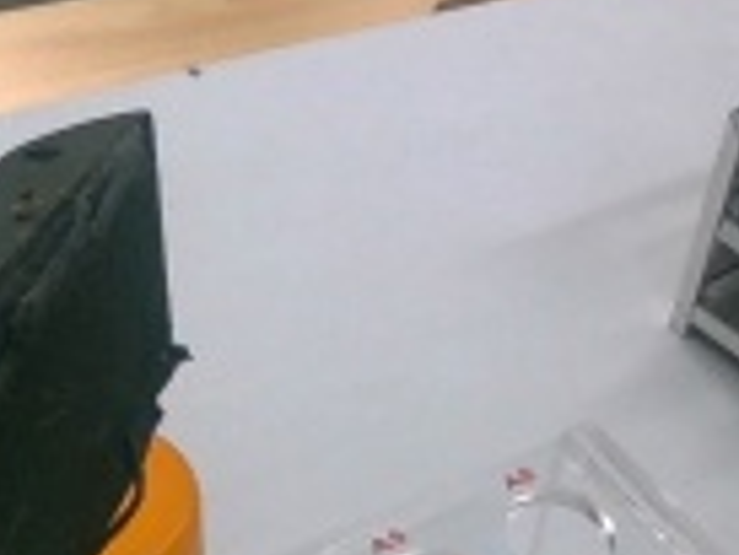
**Going by depth from the camera, is the spot at pixel (78, 460) the nearer one relative to the spot at pixel (698, 433)?**
Yes.

**So how far away from us is the spot at pixel (531, 379) in this picture in centimeters? Digits only.**
30.8

**Please estimate how far the spot at pixel (698, 433) lies from the spot at pixel (450, 212). Report lengths in centimeters. Digits only.**
10.5

**Need to know how much deeper the spot at pixel (364, 498) is than the spot at pixel (682, 541). Report lengths in centimeters. Digits only.**
9.3

**Can you measure the spot at pixel (364, 498) to the spot at pixel (78, 460) in centimeters? Digits only.**
20.1

**From where this photo was taken, how far away is the spot at pixel (450, 212) in centimeters? Digits only.**
35.9

**How far is the spot at pixel (531, 379) away from the spot at pixel (682, 223) in centimeters? Digits only.**
9.1

